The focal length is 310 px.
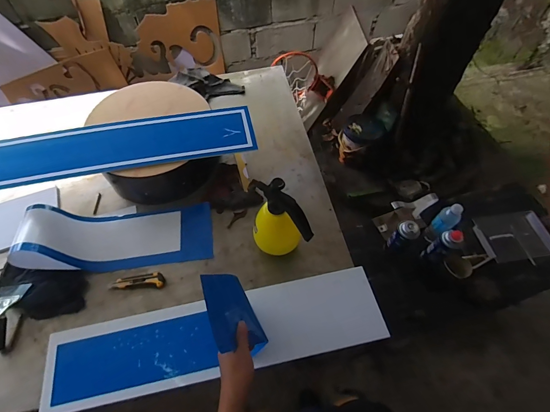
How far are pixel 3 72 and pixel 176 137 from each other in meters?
1.558

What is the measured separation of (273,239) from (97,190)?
67.5 centimetres

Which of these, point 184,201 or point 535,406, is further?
point 535,406

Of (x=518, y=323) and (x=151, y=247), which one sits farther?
(x=518, y=323)

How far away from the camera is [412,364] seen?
1.439 metres

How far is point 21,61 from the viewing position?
5.660ft

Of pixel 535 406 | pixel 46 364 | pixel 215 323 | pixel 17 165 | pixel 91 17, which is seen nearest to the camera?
pixel 215 323

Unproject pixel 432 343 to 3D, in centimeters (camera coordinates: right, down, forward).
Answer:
(69.7, 61.3, 142.6)

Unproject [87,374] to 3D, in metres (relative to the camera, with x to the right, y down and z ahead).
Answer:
(-0.483, 0.431, 0.775)

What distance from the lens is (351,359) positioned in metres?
1.467

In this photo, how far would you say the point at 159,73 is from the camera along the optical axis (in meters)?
1.982

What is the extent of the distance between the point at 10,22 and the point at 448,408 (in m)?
2.849

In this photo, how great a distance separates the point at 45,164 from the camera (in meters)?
0.947

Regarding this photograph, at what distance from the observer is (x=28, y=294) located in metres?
0.845

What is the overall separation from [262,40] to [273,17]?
0.148 m

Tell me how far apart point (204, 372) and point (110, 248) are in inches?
18.06

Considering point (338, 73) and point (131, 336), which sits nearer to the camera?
point (131, 336)

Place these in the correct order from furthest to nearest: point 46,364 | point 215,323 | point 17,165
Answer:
point 17,165
point 46,364
point 215,323

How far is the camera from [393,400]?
142.4 centimetres

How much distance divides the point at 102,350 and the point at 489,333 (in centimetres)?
145.6

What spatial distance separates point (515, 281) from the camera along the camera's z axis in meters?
1.221

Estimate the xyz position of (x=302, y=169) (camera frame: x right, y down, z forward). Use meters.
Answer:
(0.095, -0.131, 1.120)

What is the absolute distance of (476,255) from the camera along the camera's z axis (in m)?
1.123
